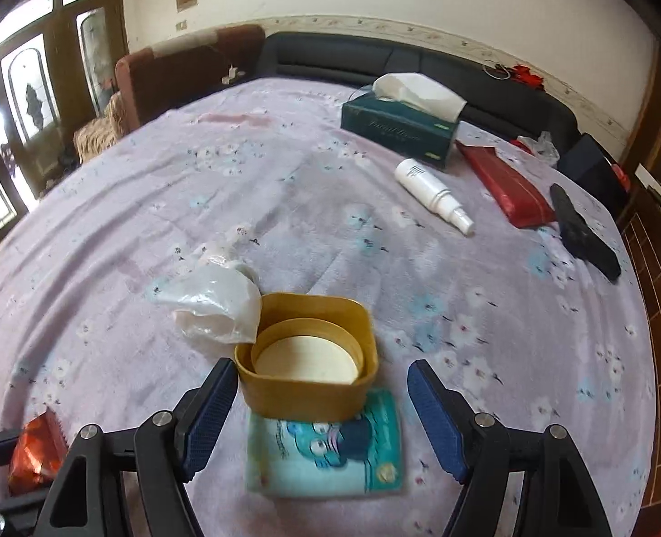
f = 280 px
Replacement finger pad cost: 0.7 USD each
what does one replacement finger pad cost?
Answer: 0.7 USD
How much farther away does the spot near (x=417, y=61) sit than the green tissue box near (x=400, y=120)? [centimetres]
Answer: By about 71.8cm.
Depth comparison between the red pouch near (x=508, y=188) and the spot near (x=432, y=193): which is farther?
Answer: The red pouch, it's more distant.
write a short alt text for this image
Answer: A robot gripper reaches toward household items on a table covered with a pale floral cloth.
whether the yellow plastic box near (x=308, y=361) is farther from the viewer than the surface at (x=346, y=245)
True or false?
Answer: false
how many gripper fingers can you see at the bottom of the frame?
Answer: There are two gripper fingers visible.
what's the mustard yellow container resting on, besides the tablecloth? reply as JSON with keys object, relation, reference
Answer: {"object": "mustard yellow container", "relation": "on", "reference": "teal packet with a cartoon character"}
